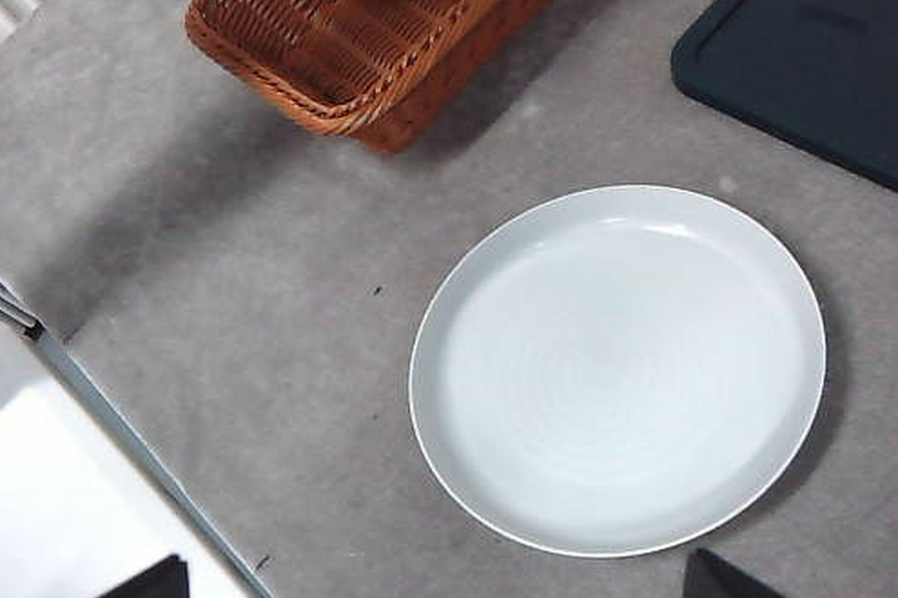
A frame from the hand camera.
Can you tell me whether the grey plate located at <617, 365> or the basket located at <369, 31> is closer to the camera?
Comparing the grey plate located at <617, 365> and the basket located at <369, 31>, the smaller distance from the camera belongs to the grey plate.
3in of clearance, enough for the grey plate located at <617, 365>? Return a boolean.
False
